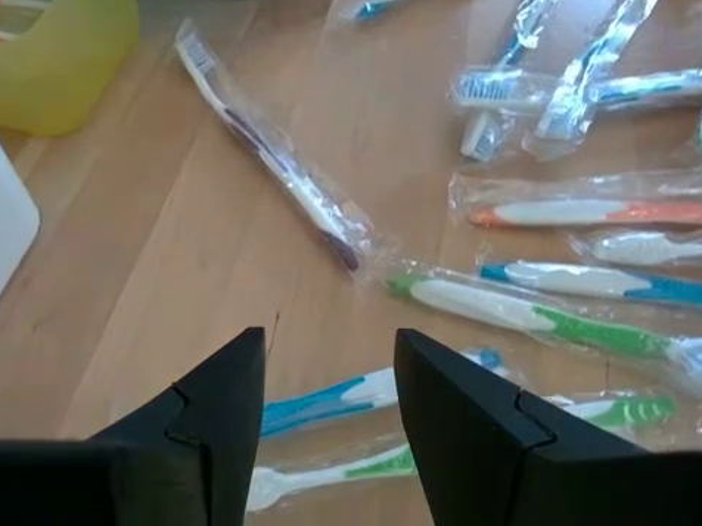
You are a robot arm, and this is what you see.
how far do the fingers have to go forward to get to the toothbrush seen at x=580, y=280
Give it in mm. 100
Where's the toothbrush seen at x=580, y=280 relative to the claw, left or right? right
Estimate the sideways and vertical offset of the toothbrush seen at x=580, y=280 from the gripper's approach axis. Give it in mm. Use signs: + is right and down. (121, 23)
